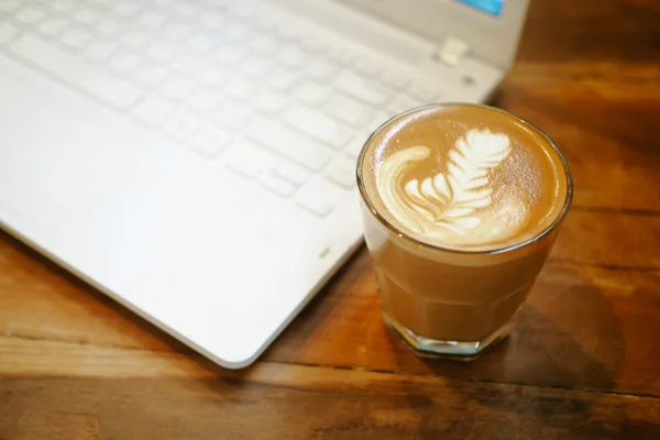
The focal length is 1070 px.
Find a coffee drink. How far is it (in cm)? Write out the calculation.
Pixel: (459, 221)
Opposite edges: (441, 351), (474, 107)
Size in the image = sqrt((474 - 441)^2 + (351 - 107)^2) = 246 px
True size ≈ 10.3 cm
Distance from the camera = focal length * true size / size in the image = 1070 * 10.3 / 246 = 44.8 cm
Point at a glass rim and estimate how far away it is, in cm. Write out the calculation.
Pixel: (457, 250)
Opposite edges: (355, 175), (571, 197)
Size in the image = sqrt((571 - 355)^2 + (197 - 175)^2) = 217 px
True size ≈ 8.7 cm
Distance from the camera = focal length * true size / size in the image = 1070 * 8.7 / 217 = 42.9 cm
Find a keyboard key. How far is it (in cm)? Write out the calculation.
Pixel: (77, 73)
Opposite edges: (14, 42), (134, 101)
Size in the image = sqrt((134 - 14)^2 + (101 - 42)^2) = 134 px
True size ≈ 7.3 cm
Distance from the camera = focal length * true size / size in the image = 1070 * 7.3 / 134 = 58.3 cm
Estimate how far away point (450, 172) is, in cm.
44.9
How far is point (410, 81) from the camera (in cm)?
57.4
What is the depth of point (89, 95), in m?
0.57
